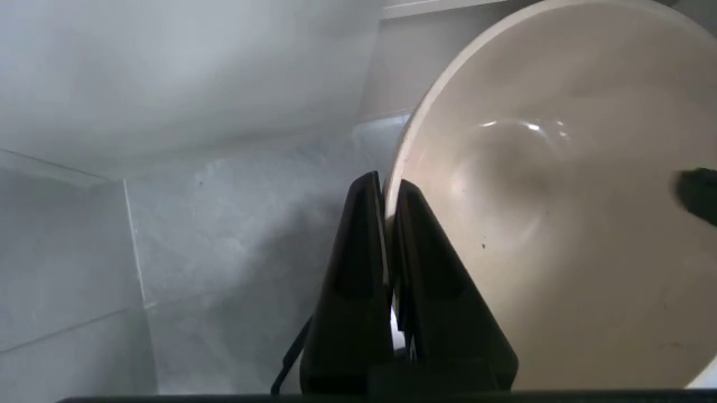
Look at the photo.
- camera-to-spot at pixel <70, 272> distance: 18.9 in.
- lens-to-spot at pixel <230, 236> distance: 26.7 in.
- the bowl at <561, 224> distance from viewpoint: 6.6 in.
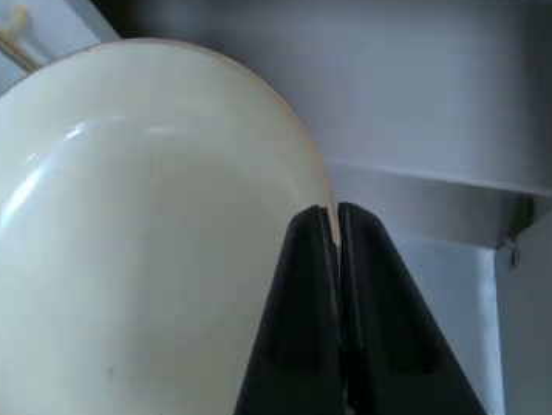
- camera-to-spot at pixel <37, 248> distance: 7.2 in.
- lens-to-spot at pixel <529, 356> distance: 22.8 in.
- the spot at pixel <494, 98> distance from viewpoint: 21.0 in.
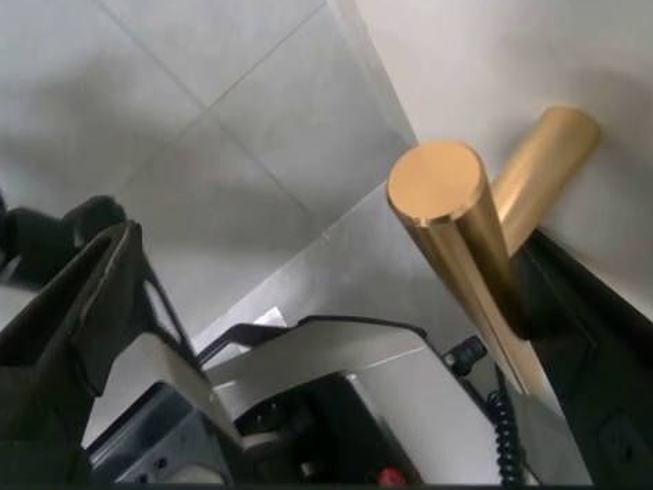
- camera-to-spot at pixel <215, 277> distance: 34.3 in.
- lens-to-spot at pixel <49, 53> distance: 19.6 in.
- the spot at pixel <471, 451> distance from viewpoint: 18.7 in.
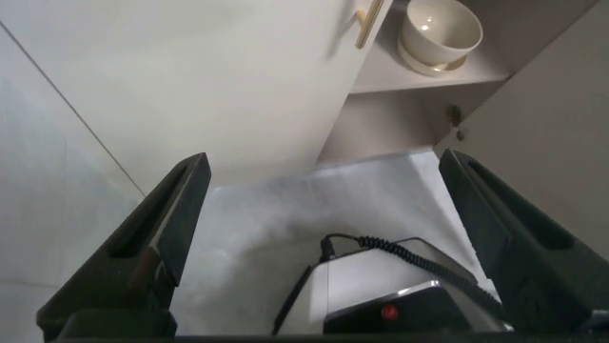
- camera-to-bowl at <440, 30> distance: 25.3 in.
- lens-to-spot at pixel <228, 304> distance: 28.9 in.
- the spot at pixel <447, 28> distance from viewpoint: 25.1 in.
